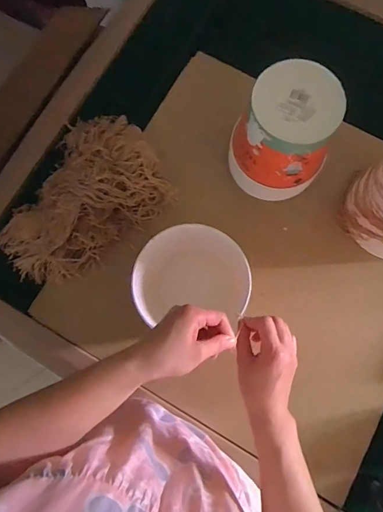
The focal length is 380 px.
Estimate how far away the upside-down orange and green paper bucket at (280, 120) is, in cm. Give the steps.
Edges: (318, 62), (254, 197)
True size ≈ 24.2 cm
Size in the image = sqrt((318 - 254)^2 + (197 - 62)^2) = 149 px
Distance = focal length * true size / size in the image = 380 * 24.2 / 149 = 61.7 cm
